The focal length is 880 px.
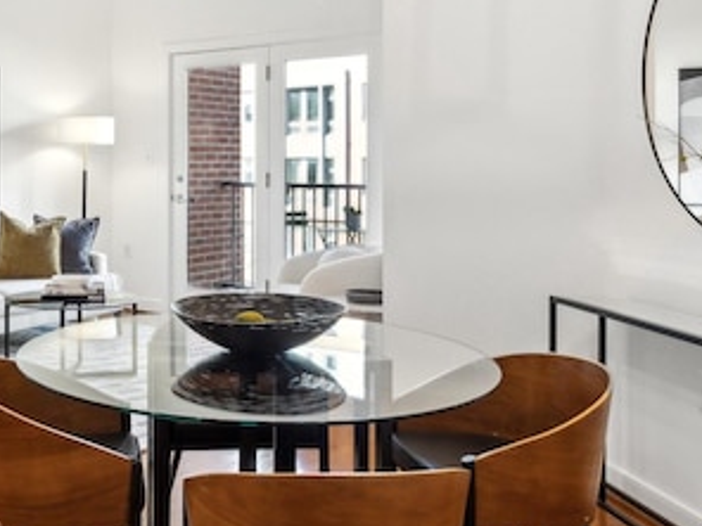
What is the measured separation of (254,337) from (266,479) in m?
0.66

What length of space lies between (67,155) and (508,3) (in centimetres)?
439

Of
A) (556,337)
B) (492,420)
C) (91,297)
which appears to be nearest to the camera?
(492,420)

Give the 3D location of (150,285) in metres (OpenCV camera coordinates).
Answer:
(-1.59, 0.18, 6.94)

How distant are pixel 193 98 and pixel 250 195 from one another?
932mm

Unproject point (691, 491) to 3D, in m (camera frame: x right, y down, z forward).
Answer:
(1.12, 0.75, 2.93)

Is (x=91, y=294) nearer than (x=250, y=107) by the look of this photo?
Yes

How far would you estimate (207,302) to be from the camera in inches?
98.4

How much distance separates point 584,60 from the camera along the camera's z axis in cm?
324

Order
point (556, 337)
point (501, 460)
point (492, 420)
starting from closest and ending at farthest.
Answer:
point (501, 460)
point (492, 420)
point (556, 337)

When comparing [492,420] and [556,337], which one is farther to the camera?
[556,337]

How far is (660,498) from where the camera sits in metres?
3.06

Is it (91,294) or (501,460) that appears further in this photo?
(91,294)

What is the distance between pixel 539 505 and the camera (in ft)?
6.68

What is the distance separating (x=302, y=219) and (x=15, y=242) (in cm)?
194

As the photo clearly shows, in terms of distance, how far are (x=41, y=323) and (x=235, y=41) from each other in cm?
244

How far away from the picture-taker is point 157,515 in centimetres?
216

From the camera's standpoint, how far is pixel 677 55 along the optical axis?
287 centimetres

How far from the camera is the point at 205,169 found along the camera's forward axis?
22.0 feet

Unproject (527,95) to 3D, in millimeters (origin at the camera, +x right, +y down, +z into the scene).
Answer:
(673, -638, 3428)

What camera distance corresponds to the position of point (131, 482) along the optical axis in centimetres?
200

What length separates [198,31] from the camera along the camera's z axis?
21.8ft

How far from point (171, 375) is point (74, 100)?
5.18 m
